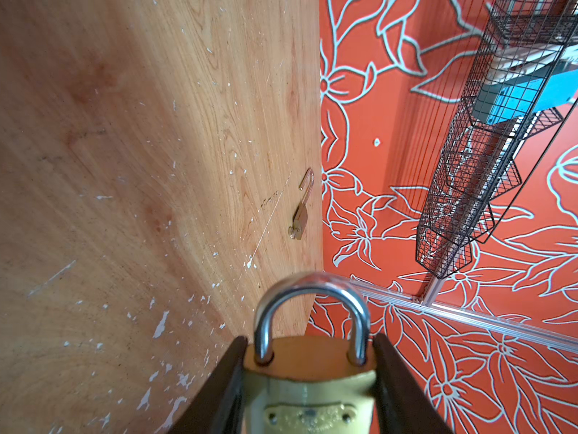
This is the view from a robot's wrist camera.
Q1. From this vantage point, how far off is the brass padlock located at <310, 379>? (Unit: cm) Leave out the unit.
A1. 7.9

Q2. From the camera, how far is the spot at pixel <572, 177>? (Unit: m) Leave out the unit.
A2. 0.447

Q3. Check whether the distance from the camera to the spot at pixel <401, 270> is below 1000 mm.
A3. Yes.

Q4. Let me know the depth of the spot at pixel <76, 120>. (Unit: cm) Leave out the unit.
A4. 12.9

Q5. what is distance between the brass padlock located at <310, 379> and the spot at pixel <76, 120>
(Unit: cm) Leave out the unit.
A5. 15.6

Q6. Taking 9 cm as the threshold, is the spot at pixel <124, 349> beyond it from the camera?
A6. Yes.

